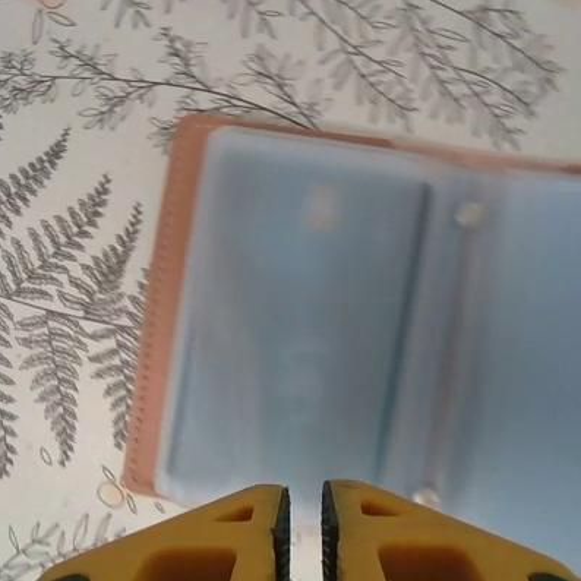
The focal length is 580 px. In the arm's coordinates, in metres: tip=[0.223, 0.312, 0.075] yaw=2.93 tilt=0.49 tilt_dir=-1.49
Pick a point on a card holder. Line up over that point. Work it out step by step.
Card holder: pixel (517, 346)
Where the gripper would land: (339, 434)
Gap right in the image ≈ 0.044 m
Gap up in the image ≈ 0.023 m
Image right, in the arm's axes = (cos(yaw), sin(yaw)) = (cos(2.93), sin(2.93)) = (-0.978, 0.210)
Image up, in the arm's axes = (-sin(yaw), cos(yaw)) = (-0.210, -0.978)
Move = gap right · image right + gap up · image up = 0.044 · (-0.978, 0.210) + 0.023 · (-0.210, -0.978) = (-0.048, -0.013) m
New position = tip + move = (0.223, 0.312) + (-0.048, -0.013) = (0.175, 0.299) m
Distance to move = √((-0.048)² + (-0.013)²) = 0.050 m
Lined up before the move (within 0.02 m)? 0.050 ≥ 0.02, so no
